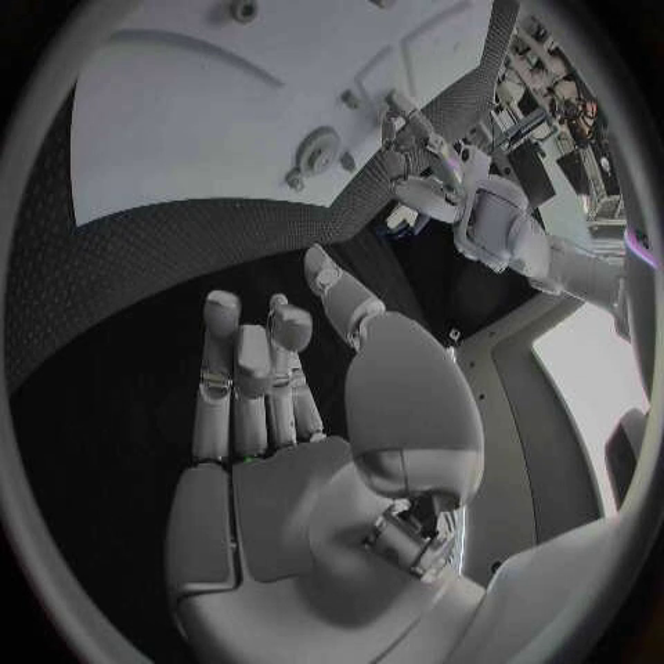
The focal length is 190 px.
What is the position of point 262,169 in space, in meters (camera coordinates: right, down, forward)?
(-0.070, -0.141, 0.167)

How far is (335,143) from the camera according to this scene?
18.0 centimetres

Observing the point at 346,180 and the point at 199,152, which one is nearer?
the point at 199,152

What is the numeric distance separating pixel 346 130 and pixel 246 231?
17.9 centimetres

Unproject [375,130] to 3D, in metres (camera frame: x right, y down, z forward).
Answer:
(0.075, -0.244, 0.216)

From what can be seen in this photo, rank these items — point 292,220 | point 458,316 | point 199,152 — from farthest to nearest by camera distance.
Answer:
1. point 458,316
2. point 292,220
3. point 199,152

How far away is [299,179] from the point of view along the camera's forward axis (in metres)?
0.201

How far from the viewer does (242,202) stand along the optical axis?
0.629ft

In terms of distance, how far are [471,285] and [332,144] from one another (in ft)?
13.231

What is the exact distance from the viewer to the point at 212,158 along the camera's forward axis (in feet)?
0.375

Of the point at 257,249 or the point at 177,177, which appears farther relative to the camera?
the point at 257,249

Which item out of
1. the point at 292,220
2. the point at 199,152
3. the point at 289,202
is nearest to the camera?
the point at 199,152

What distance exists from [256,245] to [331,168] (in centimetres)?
16.3

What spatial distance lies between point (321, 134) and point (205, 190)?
131mm

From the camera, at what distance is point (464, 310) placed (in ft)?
10.929

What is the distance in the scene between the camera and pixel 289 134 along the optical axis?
5.85 inches

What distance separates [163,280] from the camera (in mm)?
179

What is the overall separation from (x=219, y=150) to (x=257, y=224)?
141 millimetres

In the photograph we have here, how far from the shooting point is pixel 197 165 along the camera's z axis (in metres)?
0.108

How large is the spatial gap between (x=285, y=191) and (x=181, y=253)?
0.152 m

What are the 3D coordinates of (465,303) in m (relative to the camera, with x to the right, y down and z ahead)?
(2.896, -0.456, 3.246)

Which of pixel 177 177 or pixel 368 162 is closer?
pixel 177 177

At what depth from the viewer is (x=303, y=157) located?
0.176m
